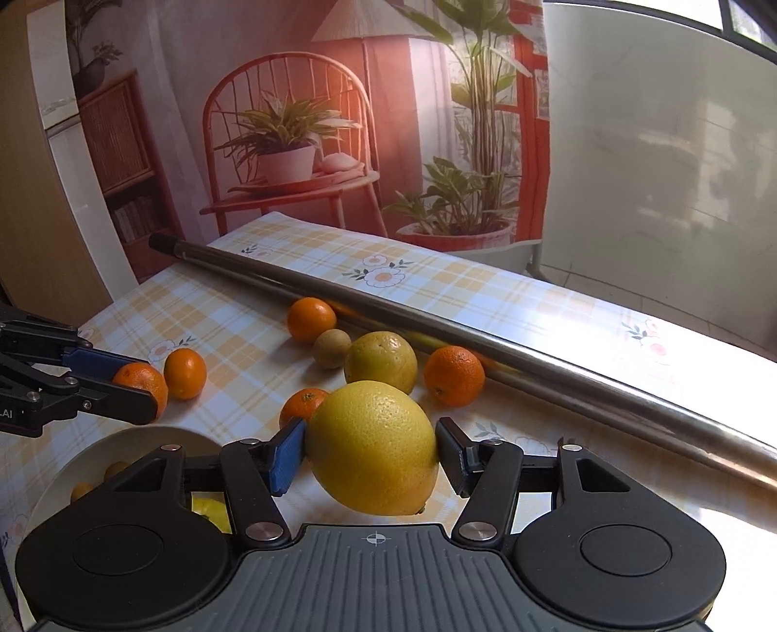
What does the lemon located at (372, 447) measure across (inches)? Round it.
2
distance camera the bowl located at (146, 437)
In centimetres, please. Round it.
20
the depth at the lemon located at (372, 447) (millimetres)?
121
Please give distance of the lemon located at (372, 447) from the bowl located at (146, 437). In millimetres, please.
167
